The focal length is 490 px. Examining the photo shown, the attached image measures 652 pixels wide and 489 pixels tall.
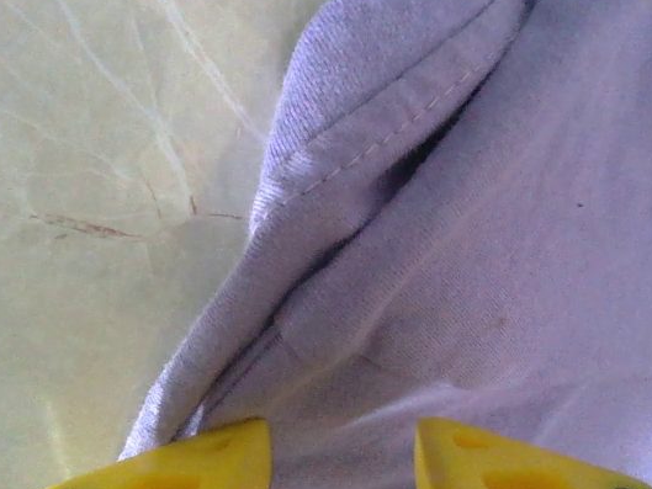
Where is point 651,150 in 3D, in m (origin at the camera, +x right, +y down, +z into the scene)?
(0.080, -0.023, 0.117)

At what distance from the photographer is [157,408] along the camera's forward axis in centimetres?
7.8

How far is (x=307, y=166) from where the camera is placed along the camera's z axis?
0.242ft

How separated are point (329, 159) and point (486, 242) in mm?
40

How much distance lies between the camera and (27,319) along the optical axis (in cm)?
6.8

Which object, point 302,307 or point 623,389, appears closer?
point 302,307

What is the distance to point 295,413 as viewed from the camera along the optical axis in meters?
0.087

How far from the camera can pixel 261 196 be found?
0.251ft

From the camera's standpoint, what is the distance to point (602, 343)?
0.129 metres

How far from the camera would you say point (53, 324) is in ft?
0.229

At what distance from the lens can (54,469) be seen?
76mm

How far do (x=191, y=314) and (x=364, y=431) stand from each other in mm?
44

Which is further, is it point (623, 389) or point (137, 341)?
point (623, 389)

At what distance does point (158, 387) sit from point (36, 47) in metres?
0.052

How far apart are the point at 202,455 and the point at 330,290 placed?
0.107 feet

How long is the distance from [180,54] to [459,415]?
95mm

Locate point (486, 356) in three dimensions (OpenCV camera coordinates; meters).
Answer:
(0.034, 0.024, 0.102)

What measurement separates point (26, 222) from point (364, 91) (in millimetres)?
51

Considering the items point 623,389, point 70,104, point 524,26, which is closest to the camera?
point 70,104

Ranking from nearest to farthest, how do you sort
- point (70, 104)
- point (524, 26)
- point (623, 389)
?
1. point (70, 104)
2. point (524, 26)
3. point (623, 389)

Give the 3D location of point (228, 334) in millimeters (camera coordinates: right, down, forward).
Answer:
(-16, 14, 77)

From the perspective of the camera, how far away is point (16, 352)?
69 mm
